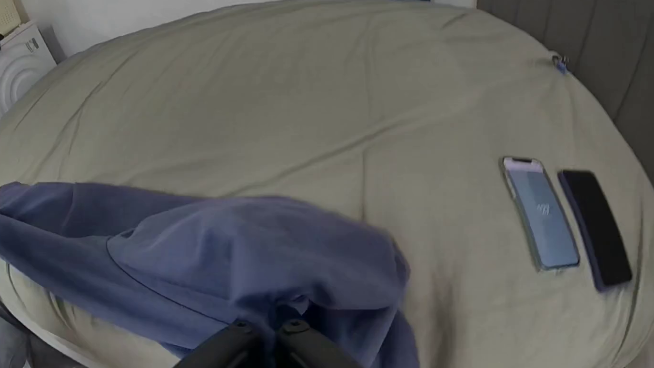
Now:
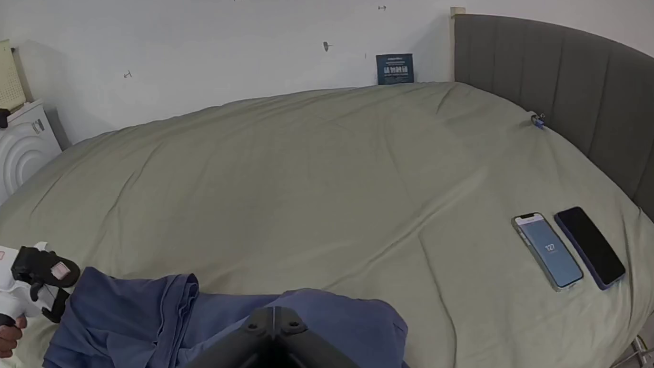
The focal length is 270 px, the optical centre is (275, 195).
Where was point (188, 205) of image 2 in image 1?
[136, 107]
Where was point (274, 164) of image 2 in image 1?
[233, 64]
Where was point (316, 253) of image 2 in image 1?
[234, 157]
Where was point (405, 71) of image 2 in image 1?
out of view
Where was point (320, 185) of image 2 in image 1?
[270, 86]
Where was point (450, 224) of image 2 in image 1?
[412, 145]
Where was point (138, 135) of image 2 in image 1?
[124, 43]
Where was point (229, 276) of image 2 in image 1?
[143, 177]
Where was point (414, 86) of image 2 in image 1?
[427, 4]
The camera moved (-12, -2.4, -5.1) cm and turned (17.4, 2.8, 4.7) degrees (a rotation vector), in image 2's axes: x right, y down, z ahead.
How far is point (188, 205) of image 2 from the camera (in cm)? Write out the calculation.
Same point in image 1: (136, 107)
Lens distortion: too large to triangulate
Depth: about 51.0 cm
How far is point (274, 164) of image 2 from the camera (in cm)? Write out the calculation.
Same point in image 1: (233, 64)
Lens distortion: too large to triangulate
Depth: about 58.1 cm
